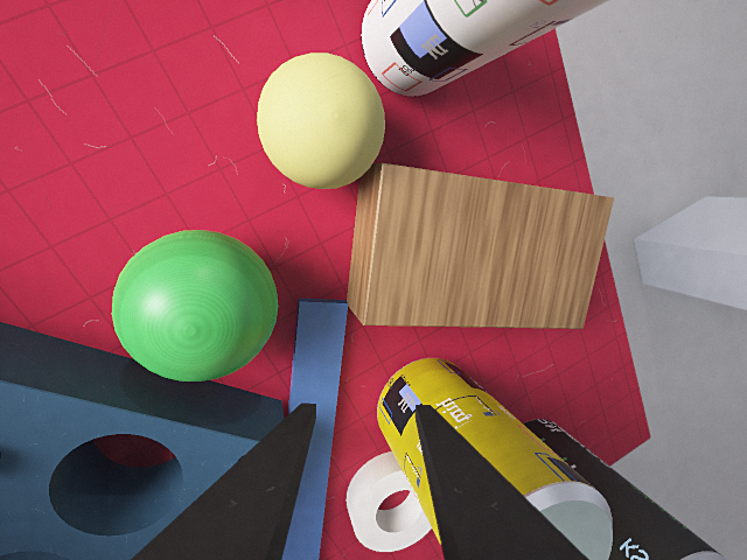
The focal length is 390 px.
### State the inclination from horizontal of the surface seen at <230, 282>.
Approximately 39 deg

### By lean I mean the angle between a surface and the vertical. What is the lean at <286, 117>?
Approximately 52 deg

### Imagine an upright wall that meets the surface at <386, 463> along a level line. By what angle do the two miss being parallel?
Approximately 0 deg

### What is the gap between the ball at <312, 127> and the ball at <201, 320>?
Approximately 4 centimeters

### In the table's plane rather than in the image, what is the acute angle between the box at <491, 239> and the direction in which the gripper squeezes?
Approximately 6 deg

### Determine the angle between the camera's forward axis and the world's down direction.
Approximately 21 deg

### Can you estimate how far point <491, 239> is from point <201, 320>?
Approximately 14 centimeters

